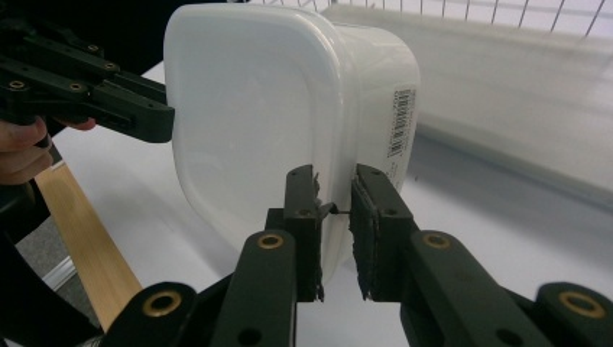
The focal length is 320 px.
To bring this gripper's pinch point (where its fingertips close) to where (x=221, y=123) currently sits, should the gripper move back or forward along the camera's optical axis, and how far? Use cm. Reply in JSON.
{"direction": "forward", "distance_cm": 5.5}

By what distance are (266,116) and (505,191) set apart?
180 millimetres

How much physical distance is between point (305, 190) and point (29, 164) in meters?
0.213

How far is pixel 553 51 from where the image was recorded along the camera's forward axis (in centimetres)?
26.6

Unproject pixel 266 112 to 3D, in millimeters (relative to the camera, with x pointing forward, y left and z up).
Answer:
(140, 17, 27)

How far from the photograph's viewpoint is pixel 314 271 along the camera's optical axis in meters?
0.076

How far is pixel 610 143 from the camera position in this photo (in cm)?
20.4

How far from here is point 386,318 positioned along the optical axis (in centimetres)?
19.1

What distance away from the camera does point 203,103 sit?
0.170 m

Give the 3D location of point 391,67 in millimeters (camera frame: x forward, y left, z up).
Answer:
(115, -31, 39)

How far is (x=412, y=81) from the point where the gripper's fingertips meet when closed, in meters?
0.059

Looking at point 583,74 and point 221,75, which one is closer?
point 221,75

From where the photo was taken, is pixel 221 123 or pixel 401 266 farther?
pixel 221 123

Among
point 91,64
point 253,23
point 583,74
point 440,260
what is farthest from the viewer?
point 583,74

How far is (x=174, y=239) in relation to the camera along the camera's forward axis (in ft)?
0.878

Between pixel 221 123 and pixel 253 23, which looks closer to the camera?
pixel 253 23

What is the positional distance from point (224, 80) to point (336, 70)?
0.078 metres

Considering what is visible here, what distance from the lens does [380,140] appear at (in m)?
0.126

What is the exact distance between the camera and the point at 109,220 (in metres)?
0.300

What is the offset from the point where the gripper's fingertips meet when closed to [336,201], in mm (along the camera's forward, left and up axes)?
(-4, -2, -3)

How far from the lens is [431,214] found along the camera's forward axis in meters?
0.223

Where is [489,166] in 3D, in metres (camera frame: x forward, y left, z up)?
(0.233, -0.137, 0.005)

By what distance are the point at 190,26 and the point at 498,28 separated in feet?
0.958

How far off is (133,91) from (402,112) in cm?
15.2

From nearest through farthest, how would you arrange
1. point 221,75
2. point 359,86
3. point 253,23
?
1. point 359,86
2. point 253,23
3. point 221,75

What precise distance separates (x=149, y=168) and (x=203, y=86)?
20.3 cm

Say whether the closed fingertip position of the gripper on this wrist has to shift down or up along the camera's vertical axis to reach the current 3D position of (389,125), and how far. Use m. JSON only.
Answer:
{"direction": "up", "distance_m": 0.026}
